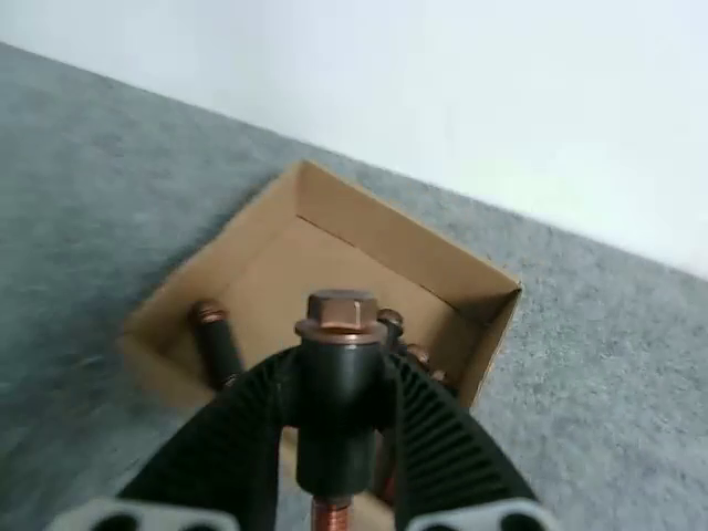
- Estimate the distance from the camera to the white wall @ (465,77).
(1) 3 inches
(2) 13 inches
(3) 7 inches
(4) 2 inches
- 2
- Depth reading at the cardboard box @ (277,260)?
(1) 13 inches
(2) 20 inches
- 1
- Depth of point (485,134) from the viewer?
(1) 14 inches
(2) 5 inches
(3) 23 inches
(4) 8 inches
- 1
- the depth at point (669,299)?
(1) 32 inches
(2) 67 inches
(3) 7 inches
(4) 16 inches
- 4
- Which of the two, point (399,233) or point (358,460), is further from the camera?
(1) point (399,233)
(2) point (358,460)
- 1
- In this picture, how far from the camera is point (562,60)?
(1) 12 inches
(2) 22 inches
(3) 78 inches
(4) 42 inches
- 1
